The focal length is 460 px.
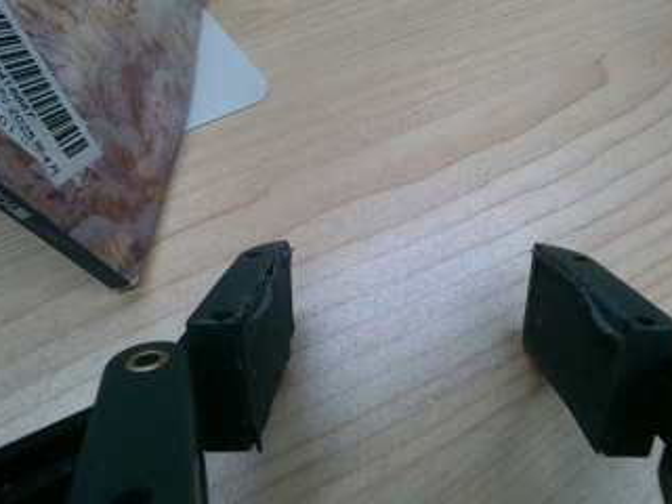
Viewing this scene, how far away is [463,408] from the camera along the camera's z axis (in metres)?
0.095

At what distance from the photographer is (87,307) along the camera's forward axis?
11.5 cm

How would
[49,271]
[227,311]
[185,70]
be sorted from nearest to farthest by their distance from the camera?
[227,311], [49,271], [185,70]

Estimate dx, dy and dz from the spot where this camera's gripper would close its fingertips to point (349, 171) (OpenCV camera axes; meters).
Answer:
(-0.013, -0.032, 0.024)

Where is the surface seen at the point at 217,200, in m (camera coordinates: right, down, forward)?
(-0.033, -0.015, 0.132)

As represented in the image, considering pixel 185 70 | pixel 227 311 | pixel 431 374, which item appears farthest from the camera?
pixel 185 70

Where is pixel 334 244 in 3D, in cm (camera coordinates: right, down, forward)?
(0.0, -0.2, 12.1)

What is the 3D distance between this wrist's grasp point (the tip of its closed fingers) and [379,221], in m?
0.021

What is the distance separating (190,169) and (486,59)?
113mm

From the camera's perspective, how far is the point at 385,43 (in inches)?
6.84

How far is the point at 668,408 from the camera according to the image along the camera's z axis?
61 millimetres

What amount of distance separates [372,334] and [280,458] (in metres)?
0.033

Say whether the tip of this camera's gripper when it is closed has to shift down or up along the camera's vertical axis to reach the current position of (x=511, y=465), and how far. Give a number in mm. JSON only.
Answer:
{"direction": "down", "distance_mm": 35}

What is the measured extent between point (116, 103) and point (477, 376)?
4.40 inches

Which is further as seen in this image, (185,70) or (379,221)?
(185,70)

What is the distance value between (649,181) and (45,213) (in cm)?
15.5

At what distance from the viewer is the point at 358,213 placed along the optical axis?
5.00 inches

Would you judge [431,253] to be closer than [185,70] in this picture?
Yes

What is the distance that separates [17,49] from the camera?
0.310ft

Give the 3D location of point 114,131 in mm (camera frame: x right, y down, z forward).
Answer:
(-55, -30, 118)

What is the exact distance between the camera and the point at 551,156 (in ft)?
0.447

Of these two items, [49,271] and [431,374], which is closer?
[431,374]

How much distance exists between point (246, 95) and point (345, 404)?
11.0 centimetres

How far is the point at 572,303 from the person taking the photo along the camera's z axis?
74mm

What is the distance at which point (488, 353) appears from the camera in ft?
0.334

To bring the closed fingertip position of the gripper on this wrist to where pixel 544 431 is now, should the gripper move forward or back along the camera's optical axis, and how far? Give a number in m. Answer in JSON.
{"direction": "back", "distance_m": 0.021}

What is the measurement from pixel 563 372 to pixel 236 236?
86 mm
